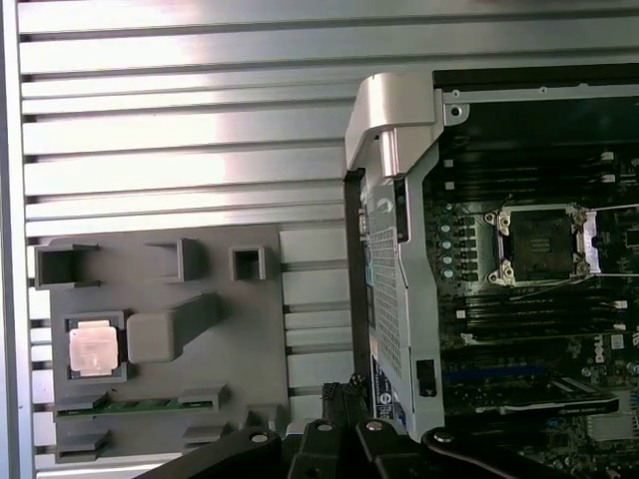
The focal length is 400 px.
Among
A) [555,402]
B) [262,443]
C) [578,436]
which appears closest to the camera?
[262,443]

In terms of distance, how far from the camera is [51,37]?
0.386m

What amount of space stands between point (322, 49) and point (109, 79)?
21.1 centimetres

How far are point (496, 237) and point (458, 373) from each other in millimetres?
130

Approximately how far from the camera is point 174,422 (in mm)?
369

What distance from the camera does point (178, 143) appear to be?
0.383 metres

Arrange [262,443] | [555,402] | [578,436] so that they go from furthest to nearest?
[578,436], [555,402], [262,443]

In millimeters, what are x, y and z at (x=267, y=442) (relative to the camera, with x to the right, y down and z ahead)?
(-14, 54, 107)

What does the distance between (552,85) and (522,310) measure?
0.217 m

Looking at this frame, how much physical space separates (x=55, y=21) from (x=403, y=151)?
0.387m

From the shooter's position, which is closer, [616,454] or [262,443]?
[262,443]

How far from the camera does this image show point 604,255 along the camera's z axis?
14.56 inches

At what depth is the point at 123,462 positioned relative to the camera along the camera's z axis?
1.214ft

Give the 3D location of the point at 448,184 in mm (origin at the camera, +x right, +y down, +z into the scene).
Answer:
(116, -54, 350)

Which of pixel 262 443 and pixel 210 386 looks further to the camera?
pixel 210 386

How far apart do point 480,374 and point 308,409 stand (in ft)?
0.536

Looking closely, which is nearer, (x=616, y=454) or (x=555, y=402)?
(x=555, y=402)

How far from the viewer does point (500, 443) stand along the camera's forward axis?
1.172ft

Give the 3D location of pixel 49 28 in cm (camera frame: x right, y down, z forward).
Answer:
(-26.4, -21.3, 38.5)

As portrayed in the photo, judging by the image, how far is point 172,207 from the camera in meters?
0.382

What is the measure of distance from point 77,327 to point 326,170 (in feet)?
0.898

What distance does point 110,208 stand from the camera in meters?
0.380

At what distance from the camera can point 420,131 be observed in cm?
21.8
